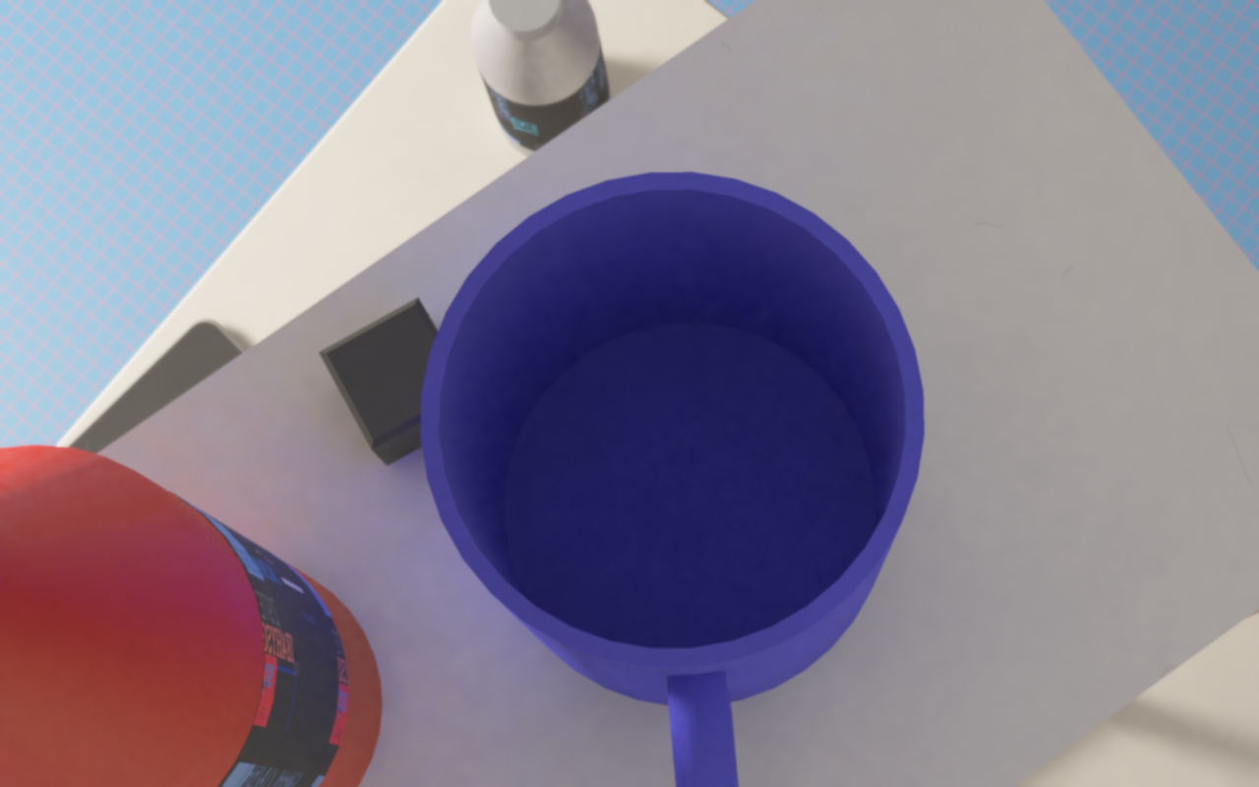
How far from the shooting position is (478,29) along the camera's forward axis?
3.316 feet

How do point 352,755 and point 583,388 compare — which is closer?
point 352,755

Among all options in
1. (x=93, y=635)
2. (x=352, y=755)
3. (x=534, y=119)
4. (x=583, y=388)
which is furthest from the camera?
(x=534, y=119)

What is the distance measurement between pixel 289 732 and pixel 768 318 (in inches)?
5.16

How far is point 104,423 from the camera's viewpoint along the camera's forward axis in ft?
3.583

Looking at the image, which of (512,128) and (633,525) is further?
(512,128)

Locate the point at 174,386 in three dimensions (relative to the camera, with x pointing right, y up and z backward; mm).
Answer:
(-213, 3, -1094)

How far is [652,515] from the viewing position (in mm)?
471

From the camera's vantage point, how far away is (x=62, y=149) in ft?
6.015

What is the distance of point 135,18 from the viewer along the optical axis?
6.073 feet

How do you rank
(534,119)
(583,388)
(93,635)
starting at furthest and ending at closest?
(534,119) → (583,388) → (93,635)

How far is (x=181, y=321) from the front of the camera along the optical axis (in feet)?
3.635

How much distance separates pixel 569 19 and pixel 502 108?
7.1 cm

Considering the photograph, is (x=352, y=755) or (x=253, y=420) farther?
(x=253, y=420)

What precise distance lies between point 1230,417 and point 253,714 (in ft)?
0.716

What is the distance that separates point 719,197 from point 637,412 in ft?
0.329

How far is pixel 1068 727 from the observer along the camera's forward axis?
46.2cm

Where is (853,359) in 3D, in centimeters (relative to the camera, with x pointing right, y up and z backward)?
(4.1, 0.6, -42.8)

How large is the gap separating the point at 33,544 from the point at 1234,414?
26.3 centimetres

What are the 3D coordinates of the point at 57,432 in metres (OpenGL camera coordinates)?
(-0.437, -0.030, -1.790)

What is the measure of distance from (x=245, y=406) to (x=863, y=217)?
134 mm

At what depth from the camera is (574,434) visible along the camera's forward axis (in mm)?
475

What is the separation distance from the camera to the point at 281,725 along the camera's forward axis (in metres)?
0.376
